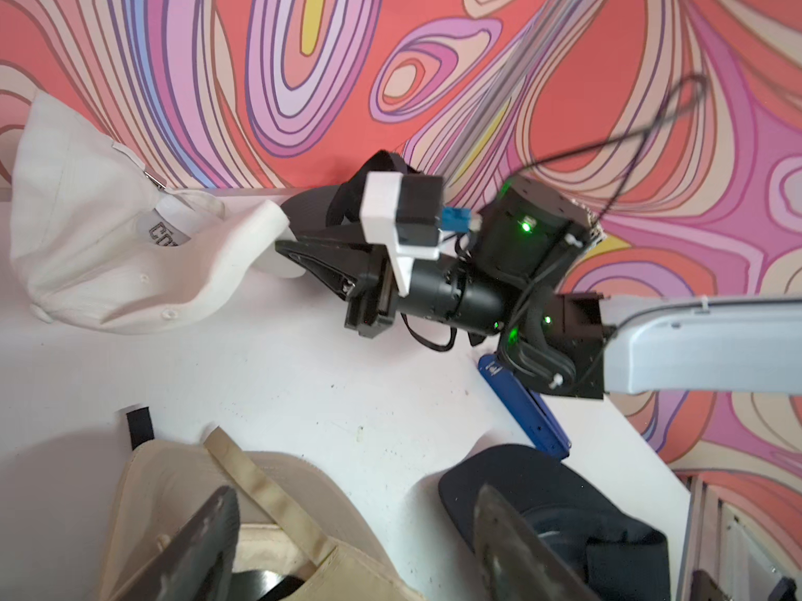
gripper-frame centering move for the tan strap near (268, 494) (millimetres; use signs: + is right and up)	(-63, -147)
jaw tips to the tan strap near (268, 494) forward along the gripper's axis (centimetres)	11.3
